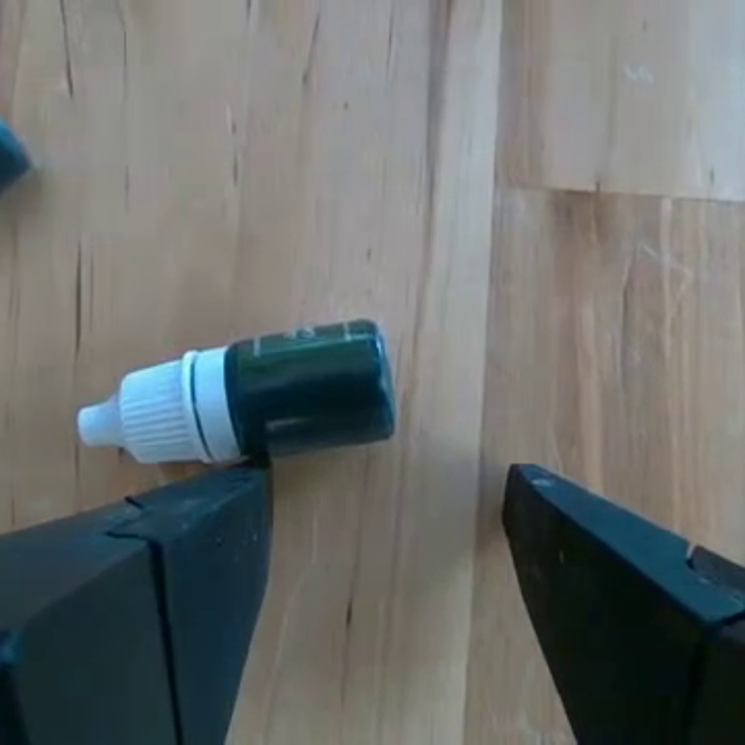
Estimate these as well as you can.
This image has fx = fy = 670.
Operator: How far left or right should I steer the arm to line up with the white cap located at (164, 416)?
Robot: Left by 3.7 cm.
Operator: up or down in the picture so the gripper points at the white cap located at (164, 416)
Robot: Up.
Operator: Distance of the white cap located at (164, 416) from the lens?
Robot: ~10.3 cm.
